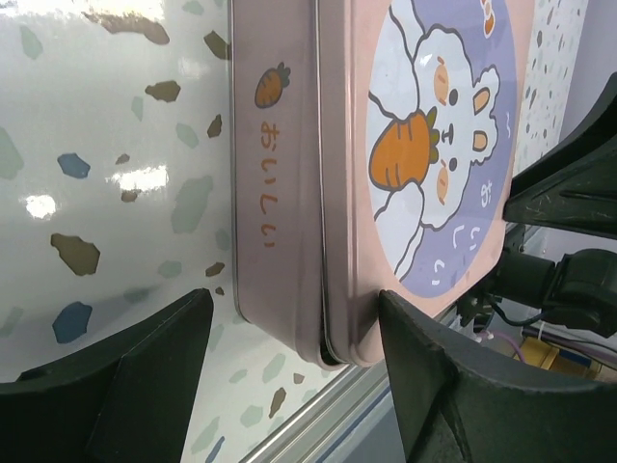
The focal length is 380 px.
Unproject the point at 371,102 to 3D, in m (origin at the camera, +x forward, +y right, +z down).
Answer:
(0.130, 0.020, -0.046)

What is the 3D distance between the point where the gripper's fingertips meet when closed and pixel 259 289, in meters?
0.030

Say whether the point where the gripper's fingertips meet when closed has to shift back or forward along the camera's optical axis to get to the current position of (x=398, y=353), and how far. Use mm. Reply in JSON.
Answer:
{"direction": "back", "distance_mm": 31}

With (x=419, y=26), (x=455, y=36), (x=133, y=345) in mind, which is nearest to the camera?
(x=133, y=345)

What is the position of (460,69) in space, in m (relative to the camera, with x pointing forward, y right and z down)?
(0.174, 0.068, -0.077)

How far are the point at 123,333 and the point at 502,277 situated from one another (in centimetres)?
46.4

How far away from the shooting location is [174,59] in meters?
0.139

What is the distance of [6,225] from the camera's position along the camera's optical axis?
0.377 ft

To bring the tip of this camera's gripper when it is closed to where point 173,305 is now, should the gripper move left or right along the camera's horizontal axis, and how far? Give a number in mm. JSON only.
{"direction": "left", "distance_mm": 38}

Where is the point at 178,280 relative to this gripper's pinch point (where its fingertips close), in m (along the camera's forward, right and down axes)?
(0.016, -0.051, -0.004)

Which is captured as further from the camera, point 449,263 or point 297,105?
point 449,263

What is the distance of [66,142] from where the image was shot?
12.1 cm

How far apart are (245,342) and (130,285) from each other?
76 mm

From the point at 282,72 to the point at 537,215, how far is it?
203 millimetres

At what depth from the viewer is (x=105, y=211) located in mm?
135

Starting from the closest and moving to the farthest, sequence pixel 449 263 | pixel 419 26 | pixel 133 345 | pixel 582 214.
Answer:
pixel 133 345 < pixel 419 26 < pixel 449 263 < pixel 582 214

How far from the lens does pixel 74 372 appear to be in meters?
0.072

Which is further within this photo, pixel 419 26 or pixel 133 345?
pixel 419 26

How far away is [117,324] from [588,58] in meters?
0.733

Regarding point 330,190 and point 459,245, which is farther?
point 459,245

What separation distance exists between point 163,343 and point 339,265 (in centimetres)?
6.6

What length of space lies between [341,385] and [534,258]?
31.6 centimetres

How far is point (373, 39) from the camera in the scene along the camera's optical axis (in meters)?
0.124

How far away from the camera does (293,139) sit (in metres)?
0.139

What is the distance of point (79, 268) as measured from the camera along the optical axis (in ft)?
0.437

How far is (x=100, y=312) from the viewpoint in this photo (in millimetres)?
142

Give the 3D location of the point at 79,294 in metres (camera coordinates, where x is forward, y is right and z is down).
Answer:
(0.135, -0.085, 0.022)
